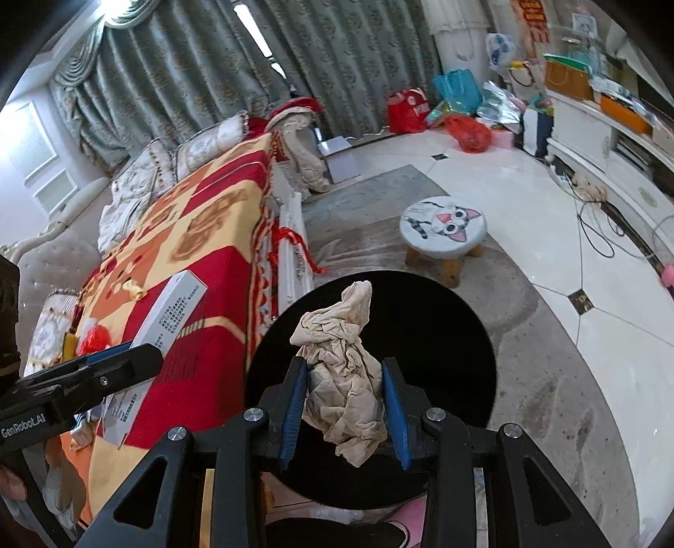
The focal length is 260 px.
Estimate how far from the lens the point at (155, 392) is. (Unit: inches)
Roughly 8.6 in.
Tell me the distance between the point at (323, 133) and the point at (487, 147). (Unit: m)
Close to 1.258 m.
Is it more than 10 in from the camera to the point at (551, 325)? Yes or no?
Yes.
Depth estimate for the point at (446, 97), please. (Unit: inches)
That's 52.9 in.
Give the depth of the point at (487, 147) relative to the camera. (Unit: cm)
The camera is 118.6 cm from the point at (487, 147).
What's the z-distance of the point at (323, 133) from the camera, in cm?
Maybe 179.1 cm.
